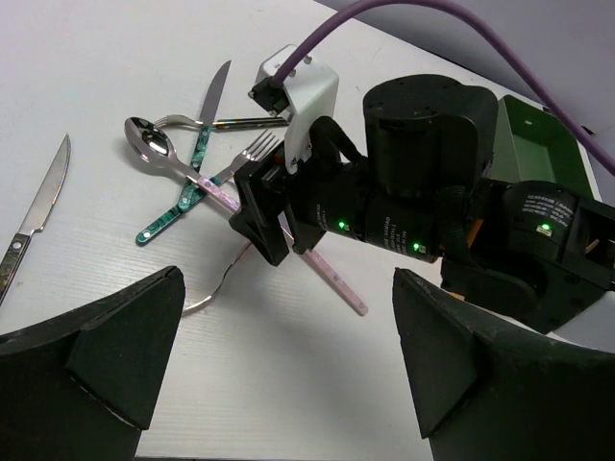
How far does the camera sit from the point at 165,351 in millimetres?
130

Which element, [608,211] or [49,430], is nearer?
[49,430]

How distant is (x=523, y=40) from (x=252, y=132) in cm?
59.6

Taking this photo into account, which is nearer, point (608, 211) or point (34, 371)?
point (34, 371)

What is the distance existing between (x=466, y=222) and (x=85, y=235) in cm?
35.1

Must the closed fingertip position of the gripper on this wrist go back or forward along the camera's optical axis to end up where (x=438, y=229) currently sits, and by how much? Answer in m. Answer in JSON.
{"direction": "forward", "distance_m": 0.078}

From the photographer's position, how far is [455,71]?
29.40 inches

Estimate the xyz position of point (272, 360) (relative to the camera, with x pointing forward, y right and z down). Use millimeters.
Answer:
(402, -30, 135)

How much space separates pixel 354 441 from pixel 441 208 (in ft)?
0.99

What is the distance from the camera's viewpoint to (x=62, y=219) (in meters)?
0.37

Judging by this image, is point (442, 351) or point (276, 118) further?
point (276, 118)

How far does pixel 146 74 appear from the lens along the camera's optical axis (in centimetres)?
47.3

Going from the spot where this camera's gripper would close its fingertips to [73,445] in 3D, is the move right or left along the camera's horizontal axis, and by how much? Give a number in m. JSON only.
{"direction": "left", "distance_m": 0.044}

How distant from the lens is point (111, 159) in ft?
1.36

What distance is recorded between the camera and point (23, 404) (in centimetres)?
6.5

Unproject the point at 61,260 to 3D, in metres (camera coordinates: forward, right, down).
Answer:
(0.361, -0.231, 0.026)

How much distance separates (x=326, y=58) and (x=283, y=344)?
45.8 centimetres

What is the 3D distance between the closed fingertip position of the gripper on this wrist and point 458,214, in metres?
0.12

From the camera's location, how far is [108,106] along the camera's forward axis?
437 mm

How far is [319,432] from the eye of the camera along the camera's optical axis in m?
0.39

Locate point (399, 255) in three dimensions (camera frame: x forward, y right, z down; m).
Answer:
(0.517, 0.136, 0.030)

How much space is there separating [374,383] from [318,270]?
0.15 meters

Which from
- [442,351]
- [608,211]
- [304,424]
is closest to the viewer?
[442,351]

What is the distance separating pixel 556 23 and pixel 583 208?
2.205 feet

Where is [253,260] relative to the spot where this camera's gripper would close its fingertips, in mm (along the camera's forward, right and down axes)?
(285, -49, 14)

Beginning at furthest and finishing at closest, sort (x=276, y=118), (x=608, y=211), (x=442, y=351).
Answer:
(x=276, y=118)
(x=608, y=211)
(x=442, y=351)

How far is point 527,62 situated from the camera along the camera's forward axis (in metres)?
0.77
